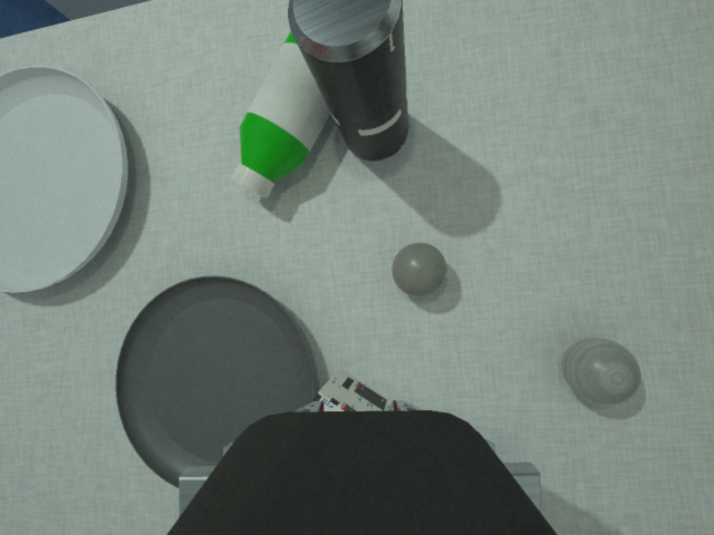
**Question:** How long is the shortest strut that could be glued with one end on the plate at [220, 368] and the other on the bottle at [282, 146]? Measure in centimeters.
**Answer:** about 6.8 cm

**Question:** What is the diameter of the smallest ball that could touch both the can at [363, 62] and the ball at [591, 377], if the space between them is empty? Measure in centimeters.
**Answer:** about 18.8 cm

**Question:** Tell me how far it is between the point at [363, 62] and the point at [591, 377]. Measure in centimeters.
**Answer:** about 22.1 cm

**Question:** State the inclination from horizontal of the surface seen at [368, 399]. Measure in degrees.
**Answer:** about 90°

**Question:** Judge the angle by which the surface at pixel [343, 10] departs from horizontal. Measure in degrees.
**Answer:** about 0°

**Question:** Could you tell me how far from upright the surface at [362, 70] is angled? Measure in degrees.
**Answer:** about 0°

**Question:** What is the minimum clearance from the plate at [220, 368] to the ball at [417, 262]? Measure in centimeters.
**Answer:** about 8.1 cm

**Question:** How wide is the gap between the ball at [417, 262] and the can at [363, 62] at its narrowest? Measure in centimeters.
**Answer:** about 7.4 cm

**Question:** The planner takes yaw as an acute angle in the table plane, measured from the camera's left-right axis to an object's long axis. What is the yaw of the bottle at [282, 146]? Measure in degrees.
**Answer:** about 61°

